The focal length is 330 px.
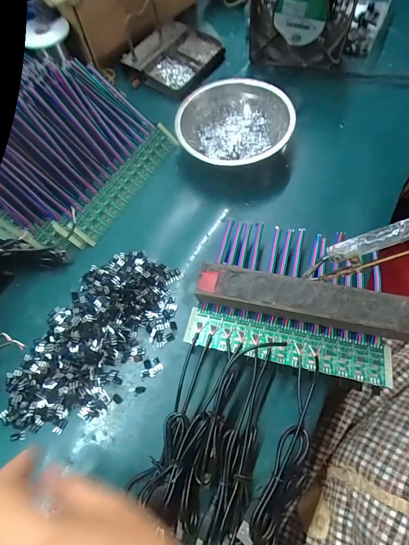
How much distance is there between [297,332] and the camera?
27.2 centimetres

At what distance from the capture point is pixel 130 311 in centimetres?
30.2

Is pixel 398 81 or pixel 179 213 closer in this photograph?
pixel 179 213

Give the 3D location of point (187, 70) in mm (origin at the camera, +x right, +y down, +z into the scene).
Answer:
(-23, -265, 426)

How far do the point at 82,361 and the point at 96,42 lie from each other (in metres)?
0.40

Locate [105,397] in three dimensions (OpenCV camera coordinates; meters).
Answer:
(-0.084, 0.106, 0.275)

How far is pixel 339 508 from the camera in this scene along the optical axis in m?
0.30

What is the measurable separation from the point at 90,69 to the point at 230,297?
29.6 centimetres

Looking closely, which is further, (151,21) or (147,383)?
(151,21)

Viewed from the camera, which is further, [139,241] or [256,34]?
[256,34]

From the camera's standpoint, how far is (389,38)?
1.471 ft

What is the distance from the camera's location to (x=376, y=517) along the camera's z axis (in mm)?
254

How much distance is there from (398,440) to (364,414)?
0.05 meters

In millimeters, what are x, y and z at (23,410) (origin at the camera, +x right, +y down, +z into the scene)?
(-151, 115, 271)

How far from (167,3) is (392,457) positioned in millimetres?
729

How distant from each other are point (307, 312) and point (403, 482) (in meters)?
0.15

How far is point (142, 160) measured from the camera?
1.213 ft

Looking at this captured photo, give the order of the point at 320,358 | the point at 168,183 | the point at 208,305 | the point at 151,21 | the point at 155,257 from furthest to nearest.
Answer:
the point at 151,21, the point at 168,183, the point at 155,257, the point at 208,305, the point at 320,358

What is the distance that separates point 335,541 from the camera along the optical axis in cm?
28.8

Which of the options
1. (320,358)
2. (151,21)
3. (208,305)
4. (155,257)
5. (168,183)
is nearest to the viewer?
(320,358)

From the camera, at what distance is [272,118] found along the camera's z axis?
374 mm

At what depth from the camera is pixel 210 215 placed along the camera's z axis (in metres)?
0.35

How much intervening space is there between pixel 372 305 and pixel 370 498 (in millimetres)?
158
